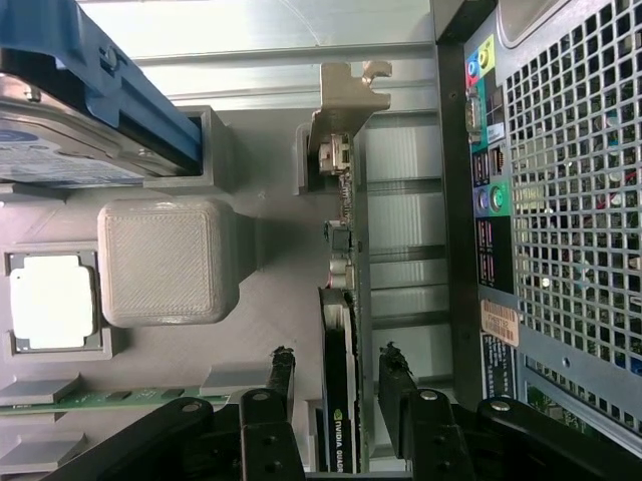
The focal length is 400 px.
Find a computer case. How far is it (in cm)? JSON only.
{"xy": [572, 199], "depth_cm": 13.9}
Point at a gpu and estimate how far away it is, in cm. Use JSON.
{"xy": [339, 400], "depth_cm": 15.4}
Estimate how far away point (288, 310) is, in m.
0.229
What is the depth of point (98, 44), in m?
0.093
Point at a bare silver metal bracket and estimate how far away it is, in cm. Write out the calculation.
Pixel: (345, 101)
Edge pixels: (321, 106), (388, 108)
Span in the image = sqrt((388 - 321)^2 + (108 - 106)^2) = 67 px
True span ≈ 1.9 cm
Distance = focal length * true span / span in the image = 400 * 1.9 / 67 = 11.3 cm
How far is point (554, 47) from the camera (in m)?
0.144
